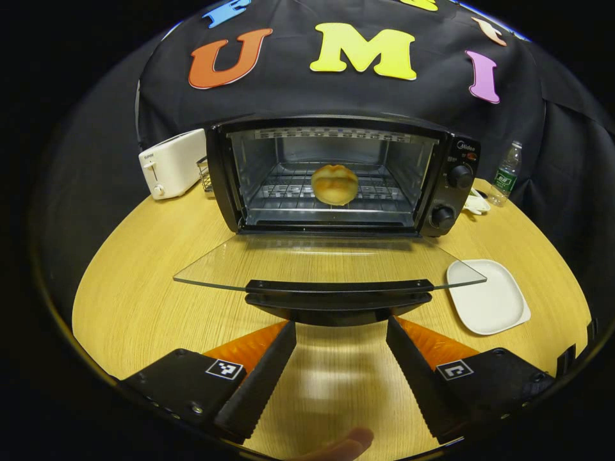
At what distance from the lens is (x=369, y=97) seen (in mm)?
460

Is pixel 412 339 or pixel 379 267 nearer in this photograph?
pixel 412 339

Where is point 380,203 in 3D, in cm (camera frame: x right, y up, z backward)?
(11.2, 4.9, -29.9)

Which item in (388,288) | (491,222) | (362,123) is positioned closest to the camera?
(388,288)

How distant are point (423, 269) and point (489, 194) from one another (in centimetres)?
37.1

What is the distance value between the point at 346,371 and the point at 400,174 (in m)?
0.335

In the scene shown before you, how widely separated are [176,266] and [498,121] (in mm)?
1025

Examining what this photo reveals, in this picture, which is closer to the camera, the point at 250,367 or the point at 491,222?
the point at 250,367

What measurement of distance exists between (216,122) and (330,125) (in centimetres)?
54.7

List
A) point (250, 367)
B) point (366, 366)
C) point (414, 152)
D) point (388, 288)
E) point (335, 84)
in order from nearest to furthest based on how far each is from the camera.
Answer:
point (250, 367)
point (388, 288)
point (366, 366)
point (414, 152)
point (335, 84)

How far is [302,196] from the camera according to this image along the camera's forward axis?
32.7cm

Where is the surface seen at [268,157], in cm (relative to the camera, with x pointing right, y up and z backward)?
(-7.9, 15.4, -36.1)

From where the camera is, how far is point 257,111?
510 millimetres

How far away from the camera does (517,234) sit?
0.863ft

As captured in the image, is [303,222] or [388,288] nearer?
[388,288]

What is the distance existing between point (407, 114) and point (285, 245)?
56.3 centimetres

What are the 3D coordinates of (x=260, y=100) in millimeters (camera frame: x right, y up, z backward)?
(-165, 440, -488)

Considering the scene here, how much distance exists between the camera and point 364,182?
14.00 inches

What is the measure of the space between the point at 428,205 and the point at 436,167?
0.061m

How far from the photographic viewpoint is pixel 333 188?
260mm

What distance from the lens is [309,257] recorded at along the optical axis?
27.6 cm

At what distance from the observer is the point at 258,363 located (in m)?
0.082

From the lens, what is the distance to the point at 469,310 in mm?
171
